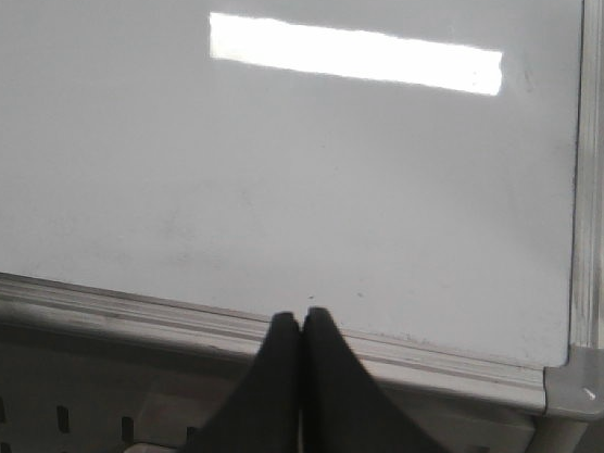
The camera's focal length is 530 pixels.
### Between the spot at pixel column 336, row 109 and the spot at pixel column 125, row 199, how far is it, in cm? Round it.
11 cm

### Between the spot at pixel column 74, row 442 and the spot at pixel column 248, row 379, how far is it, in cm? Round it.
24 cm

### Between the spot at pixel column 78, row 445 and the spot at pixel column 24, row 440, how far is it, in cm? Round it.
3 cm

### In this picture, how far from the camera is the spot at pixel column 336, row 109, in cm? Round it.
26 cm

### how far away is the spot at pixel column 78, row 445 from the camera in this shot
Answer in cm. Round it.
29 cm

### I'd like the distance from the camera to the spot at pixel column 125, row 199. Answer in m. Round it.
0.25 m

